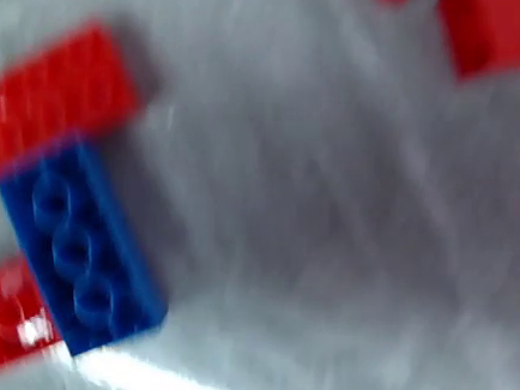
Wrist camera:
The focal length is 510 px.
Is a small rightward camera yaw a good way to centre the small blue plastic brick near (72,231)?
No
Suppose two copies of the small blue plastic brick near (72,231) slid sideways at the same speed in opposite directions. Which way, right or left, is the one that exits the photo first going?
Left
